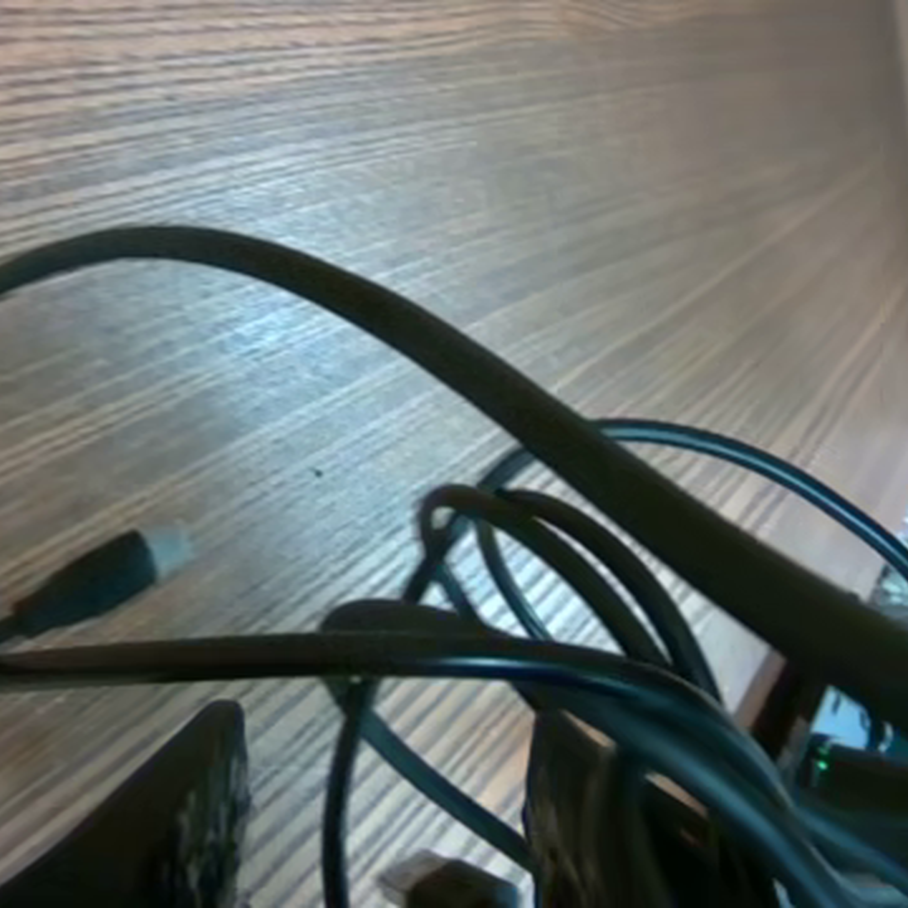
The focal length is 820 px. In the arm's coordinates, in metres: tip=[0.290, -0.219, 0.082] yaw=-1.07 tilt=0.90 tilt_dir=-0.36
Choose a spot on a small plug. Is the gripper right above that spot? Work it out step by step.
Small plug: pixel (107, 586)
Where the gripper would land: (56, 646)
Offset right in the image ≈ 0.010 m
Offset up in the image ≈ 0.012 m
Image right, in the arm's axes = (cos(yaw), sin(yaw)) = (cos(-1.07), sin(-1.07)) = (0.480, -0.877)
Image up, in the arm's axes = (-sin(yaw), cos(yaw)) = (0.877, 0.480)
Move = offset right * image right + offset up * image up = 0.010 * (0.480, -0.877) + 0.012 * (0.877, 0.480) = (0.015, -0.003) m
New position = tip + move = (0.290, -0.219) + (0.015, -0.003) = (0.305, -0.222) m
Length of the move = sqrt(0.015^2 + (-0.003)^2) = 0.015 m
Lined up (within 0.02 m)? 0.015 < 0.02, so yes
